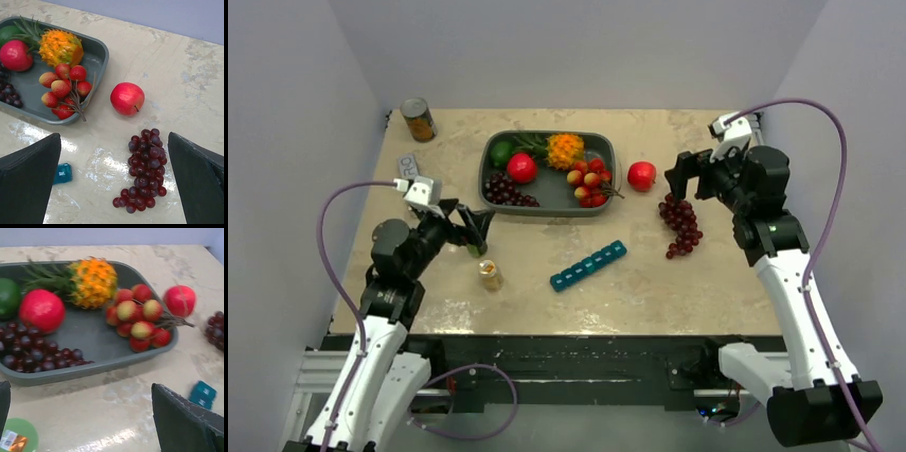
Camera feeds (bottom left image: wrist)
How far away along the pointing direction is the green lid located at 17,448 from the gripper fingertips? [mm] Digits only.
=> 6
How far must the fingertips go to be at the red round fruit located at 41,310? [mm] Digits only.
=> 279
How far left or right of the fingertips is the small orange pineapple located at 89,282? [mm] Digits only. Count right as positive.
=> 3
